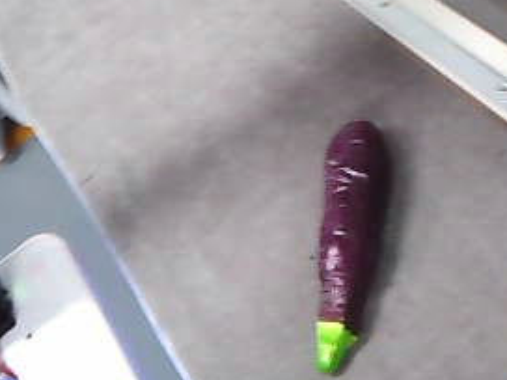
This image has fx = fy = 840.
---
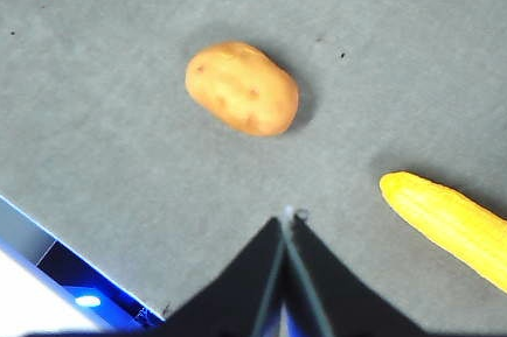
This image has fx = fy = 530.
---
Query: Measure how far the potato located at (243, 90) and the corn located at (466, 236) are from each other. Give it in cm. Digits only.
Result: 18.9
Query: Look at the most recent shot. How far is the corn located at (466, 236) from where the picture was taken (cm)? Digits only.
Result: 37.1
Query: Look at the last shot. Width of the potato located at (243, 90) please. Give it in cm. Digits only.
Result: 5.9
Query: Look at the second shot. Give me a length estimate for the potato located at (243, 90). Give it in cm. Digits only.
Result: 9.0
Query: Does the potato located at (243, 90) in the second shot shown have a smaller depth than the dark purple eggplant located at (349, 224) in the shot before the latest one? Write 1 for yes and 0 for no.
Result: 1
